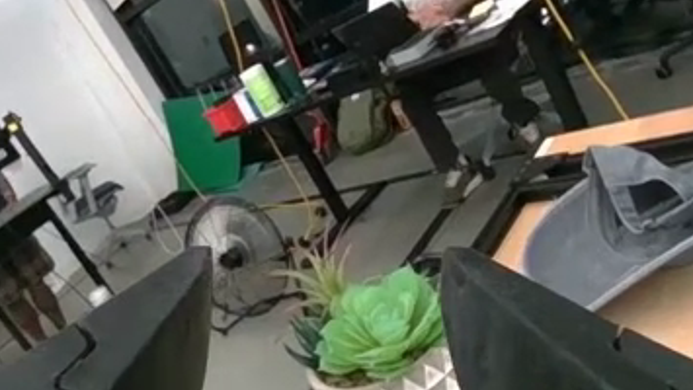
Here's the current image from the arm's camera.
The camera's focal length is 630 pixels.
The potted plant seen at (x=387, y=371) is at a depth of 0.4 meters.
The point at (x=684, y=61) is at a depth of 3.2 meters.
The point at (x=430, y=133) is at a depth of 2.9 meters.
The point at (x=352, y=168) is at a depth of 4.3 meters.
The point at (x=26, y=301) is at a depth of 3.3 meters.
